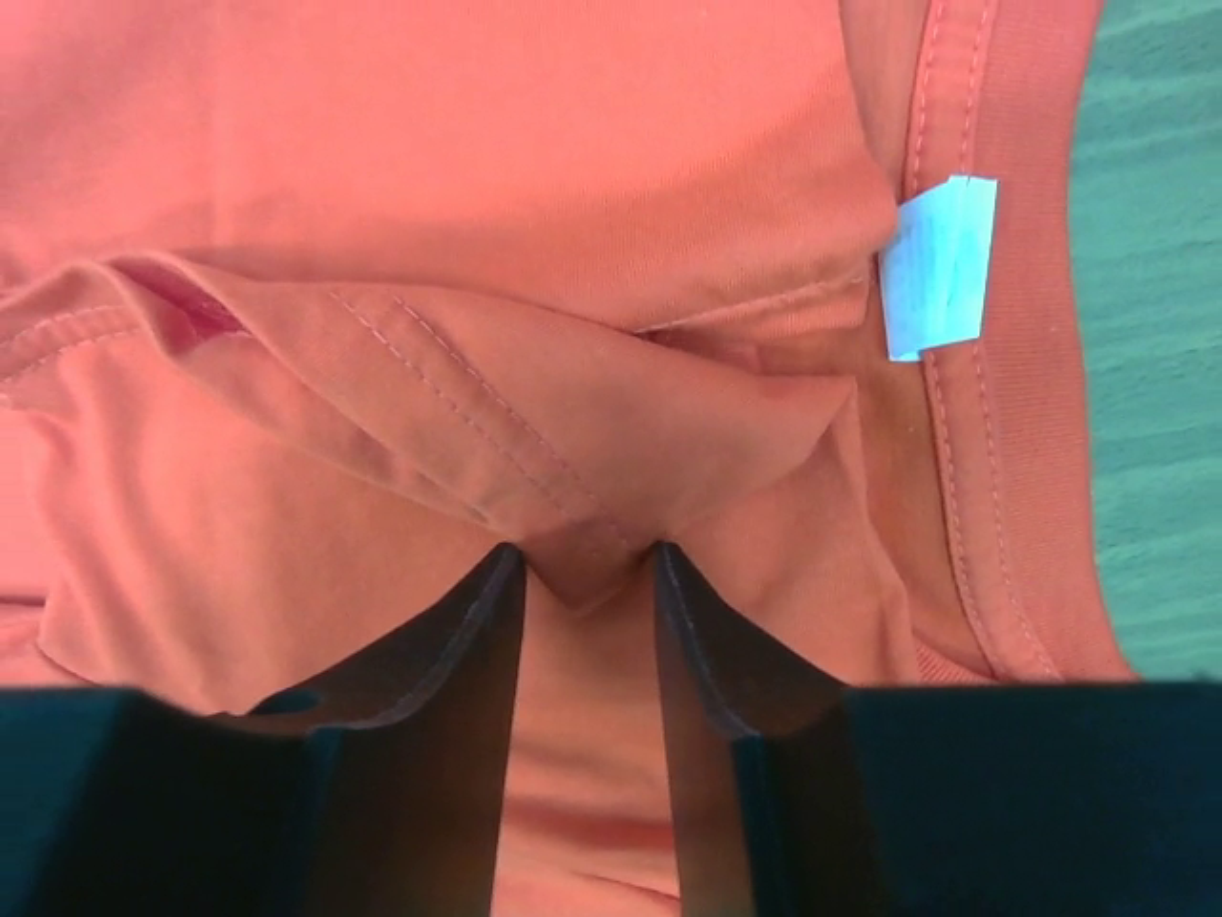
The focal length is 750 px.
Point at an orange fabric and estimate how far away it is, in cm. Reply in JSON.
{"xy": [413, 285], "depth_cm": 13.5}
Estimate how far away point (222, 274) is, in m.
0.133
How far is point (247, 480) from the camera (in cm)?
14.9
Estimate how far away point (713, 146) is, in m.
0.129
